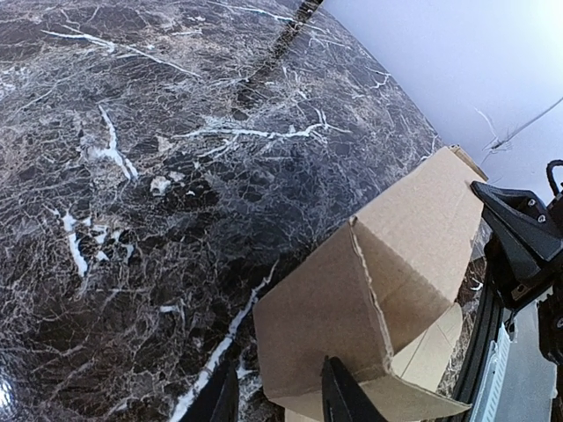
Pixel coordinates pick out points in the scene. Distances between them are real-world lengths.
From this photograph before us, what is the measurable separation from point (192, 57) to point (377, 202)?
252 millimetres

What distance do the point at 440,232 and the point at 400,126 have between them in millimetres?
413

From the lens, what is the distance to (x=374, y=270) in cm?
10.3

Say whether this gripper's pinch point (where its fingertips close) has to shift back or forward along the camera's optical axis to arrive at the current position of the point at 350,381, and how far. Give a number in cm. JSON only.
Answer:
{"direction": "back", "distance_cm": 1.8}

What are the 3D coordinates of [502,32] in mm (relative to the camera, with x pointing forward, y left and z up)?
(449, -505, 396)

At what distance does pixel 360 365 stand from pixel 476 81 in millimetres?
719

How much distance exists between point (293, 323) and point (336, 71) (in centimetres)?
41.9

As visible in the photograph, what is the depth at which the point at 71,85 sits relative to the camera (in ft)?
0.61

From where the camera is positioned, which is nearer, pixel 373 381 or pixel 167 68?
pixel 373 381

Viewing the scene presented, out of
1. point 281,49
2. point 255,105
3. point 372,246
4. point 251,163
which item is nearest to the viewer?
point 372,246

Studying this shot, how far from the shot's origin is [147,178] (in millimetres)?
191

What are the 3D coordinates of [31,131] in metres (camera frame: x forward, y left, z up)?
(0.155, 0.166, 0.055)

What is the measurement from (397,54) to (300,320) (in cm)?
73.3

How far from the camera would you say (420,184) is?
14.5cm

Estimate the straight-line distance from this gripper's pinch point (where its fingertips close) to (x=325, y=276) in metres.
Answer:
0.04

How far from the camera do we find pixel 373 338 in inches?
3.54

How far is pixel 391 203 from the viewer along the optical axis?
0.12 meters

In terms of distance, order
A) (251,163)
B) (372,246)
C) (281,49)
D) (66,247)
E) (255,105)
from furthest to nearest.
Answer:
1. (281,49)
2. (255,105)
3. (251,163)
4. (66,247)
5. (372,246)

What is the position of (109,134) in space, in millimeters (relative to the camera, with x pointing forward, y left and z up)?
(189, 117, 56)

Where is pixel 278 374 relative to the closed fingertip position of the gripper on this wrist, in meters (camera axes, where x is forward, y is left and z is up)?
(0.048, 0.000, -0.029)

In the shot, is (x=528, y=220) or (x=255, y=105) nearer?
(x=528, y=220)

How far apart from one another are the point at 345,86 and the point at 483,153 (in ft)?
1.42

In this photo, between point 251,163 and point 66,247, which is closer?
point 66,247

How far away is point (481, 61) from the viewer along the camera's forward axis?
51.2cm

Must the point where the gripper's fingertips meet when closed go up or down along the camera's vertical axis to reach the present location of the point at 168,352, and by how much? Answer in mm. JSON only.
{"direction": "down", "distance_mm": 24}

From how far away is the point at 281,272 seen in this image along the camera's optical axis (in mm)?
214

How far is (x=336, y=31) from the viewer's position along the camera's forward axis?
56.6 centimetres
